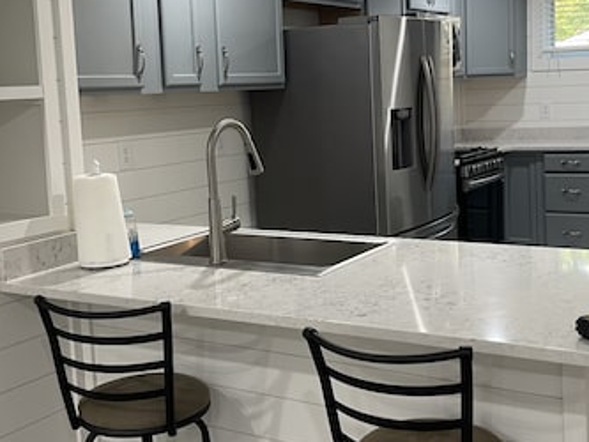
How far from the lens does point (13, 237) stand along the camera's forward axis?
8.54 feet

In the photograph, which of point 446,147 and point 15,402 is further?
point 446,147

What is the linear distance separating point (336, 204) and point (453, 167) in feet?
3.35

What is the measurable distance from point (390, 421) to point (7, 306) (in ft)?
4.43

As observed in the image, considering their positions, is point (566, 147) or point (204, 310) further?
point (566, 147)

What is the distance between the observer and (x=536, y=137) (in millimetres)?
6466

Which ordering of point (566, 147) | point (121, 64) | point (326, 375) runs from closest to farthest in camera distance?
point (326, 375), point (121, 64), point (566, 147)

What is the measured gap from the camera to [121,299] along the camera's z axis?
2.32 meters

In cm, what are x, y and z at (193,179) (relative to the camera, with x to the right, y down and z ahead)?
(-50, -21, 424)

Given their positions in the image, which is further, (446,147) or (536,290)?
(446,147)

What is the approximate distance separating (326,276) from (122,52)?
1.44m

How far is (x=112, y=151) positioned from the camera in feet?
12.3

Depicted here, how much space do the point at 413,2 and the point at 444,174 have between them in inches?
49.2

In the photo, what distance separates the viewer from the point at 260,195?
4.41 m

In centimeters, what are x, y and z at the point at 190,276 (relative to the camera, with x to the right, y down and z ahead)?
(-30, 16, 249)

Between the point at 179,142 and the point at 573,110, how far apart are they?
3464mm

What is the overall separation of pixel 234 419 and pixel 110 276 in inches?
22.0

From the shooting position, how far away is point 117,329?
277cm

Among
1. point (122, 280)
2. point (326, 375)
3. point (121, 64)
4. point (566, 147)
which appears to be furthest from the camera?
point (566, 147)

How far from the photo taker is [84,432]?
9.52 feet

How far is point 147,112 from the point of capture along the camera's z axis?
3.95m

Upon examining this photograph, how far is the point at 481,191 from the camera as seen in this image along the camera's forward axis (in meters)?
5.65

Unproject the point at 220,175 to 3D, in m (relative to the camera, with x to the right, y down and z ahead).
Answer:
(-0.37, -0.23, 4.30)
